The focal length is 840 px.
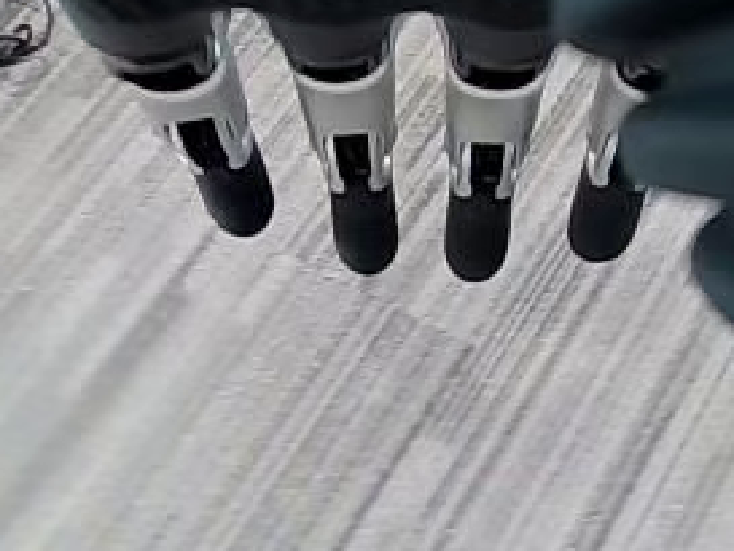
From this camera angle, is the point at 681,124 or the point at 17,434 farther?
the point at 17,434

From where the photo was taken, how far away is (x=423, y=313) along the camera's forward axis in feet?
2.183

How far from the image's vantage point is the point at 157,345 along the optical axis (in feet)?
2.308

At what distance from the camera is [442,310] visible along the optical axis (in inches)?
26.11

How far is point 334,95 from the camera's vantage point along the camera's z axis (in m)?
0.153

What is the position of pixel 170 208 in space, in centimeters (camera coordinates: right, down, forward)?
(-17.1, -5.6, 77.2)

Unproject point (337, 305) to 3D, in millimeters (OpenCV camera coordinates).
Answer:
(-23, 25, 686)

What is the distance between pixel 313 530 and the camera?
0.595 metres

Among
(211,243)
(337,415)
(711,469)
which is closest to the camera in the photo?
(711,469)

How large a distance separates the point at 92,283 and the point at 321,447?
262mm

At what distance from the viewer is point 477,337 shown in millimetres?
644

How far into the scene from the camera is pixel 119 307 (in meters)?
0.730

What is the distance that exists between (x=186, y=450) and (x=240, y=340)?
98mm

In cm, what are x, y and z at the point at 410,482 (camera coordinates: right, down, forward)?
(3.1, 15.2, 59.7)

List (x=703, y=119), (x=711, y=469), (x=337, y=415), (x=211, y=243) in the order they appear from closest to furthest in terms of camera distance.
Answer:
(x=703, y=119), (x=711, y=469), (x=337, y=415), (x=211, y=243)

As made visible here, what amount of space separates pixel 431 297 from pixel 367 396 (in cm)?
9.7

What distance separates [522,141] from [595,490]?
0.467 meters

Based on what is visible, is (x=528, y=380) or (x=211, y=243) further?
(x=211, y=243)

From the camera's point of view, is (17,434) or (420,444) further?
(17,434)

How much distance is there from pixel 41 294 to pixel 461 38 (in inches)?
28.24

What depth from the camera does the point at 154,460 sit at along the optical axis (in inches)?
25.65

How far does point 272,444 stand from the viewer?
0.637 m

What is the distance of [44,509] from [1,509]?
0.036m
